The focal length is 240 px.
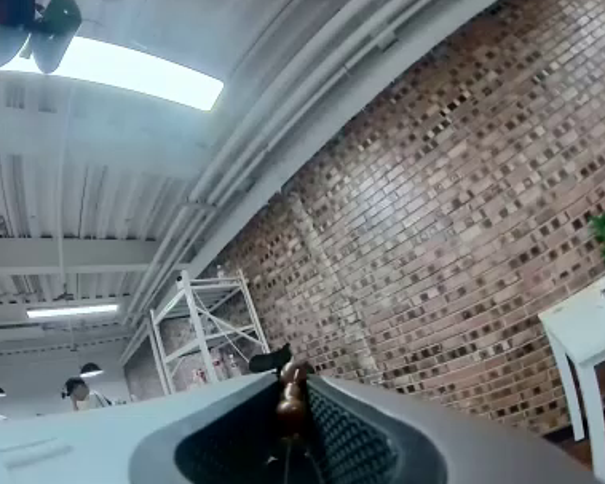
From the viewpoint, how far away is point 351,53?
134.9 cm

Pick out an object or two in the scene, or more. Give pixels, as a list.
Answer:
- spoon (288, 392)

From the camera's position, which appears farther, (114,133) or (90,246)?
(90,246)

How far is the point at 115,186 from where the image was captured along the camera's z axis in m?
1.921

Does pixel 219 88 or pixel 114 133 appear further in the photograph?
pixel 114 133

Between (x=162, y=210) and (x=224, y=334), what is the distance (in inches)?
62.74

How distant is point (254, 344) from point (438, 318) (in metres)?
1.571

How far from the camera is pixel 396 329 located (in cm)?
135.5

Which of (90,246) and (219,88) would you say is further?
(90,246)

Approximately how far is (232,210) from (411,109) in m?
1.845

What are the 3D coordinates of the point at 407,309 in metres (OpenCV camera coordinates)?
(0.623, 0.388, 1.327)

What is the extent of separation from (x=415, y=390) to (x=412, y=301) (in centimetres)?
55.8

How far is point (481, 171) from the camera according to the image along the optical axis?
1.111 m

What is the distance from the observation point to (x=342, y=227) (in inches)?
64.68

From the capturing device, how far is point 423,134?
1311 millimetres

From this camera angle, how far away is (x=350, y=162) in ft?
5.331

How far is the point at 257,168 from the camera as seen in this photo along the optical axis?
2204mm

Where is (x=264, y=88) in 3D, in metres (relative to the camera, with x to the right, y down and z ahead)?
(-0.299, -1.237, 1.775)
